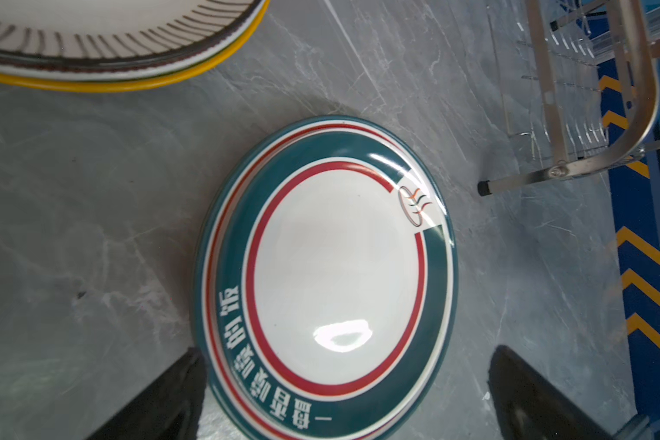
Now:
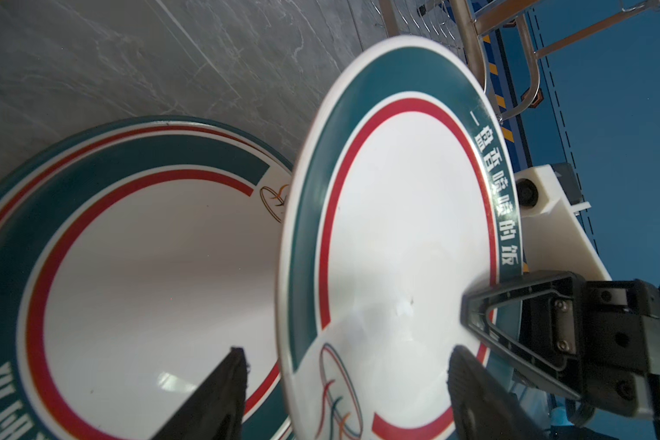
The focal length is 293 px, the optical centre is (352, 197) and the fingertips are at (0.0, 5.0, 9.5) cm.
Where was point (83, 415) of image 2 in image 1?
[269, 340]
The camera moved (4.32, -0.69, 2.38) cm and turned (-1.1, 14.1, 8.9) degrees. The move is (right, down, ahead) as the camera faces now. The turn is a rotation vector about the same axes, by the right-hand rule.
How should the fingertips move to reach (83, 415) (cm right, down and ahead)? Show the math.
In image 1: (269, 340)
Lens distortion: small
Without the rotation = (269, 340) rotated by (1.1, -14.1, -8.9) degrees = (211, 365)
Disparity in x = 211 - 83 = 128 px
Pixels from centre = 211 - 352 = -141 px
Depth = (focal length * move right - pixels from centre * move ahead) / disparity = (293 * 4.32 - (-141) * 2.38) / 128 = (1265.76 - (-335.58)) / 128 = 1601.34 / 128 = 12.5 cm
Right of the camera ~ -11.5 cm
Down from the camera ~ 8.7 cm
Offset = (right, down, depth) - fingertips = (-11.5, 8.7, 12.5) - (0.0, 5.0, 9.5) = (-11.5, 3.7, 3.0) cm
Would the fingertips close on that exact spot? no
